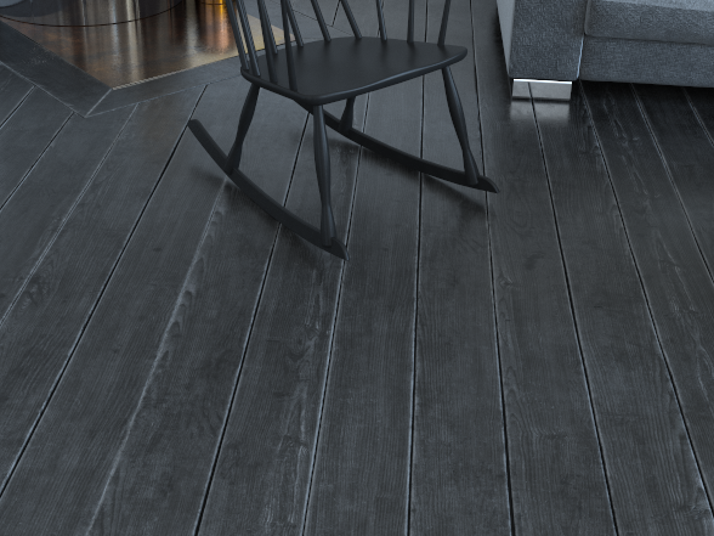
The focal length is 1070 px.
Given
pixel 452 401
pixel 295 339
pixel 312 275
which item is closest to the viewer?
pixel 452 401

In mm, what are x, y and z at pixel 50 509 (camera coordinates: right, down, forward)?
(-507, 396, 1865)

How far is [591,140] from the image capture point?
123 inches

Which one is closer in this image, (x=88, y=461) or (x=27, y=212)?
(x=88, y=461)

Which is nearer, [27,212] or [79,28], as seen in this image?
[27,212]

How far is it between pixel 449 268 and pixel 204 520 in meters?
0.91

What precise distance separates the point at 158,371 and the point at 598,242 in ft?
3.65

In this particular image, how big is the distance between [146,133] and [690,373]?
1676 mm

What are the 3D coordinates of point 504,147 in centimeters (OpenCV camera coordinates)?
(43, -35, 306)

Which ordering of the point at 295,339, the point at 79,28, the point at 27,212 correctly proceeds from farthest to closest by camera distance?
the point at 79,28
the point at 27,212
the point at 295,339

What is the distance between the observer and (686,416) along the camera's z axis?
6.83ft

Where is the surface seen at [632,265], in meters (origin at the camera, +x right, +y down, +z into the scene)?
(0.66, 0.00, 2.54)

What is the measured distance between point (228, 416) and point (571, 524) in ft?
2.20

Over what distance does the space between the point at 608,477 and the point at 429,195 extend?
3.51 feet

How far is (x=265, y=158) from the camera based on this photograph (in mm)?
2966

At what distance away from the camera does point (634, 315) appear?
7.75ft

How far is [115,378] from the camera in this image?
7.07 ft

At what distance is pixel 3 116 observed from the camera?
3.15 m

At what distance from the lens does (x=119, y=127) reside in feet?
10.2

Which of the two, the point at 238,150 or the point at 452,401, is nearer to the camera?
the point at 452,401

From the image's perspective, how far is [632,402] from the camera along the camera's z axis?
211cm

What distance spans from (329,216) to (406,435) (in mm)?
644

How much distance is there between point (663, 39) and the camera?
10.4ft
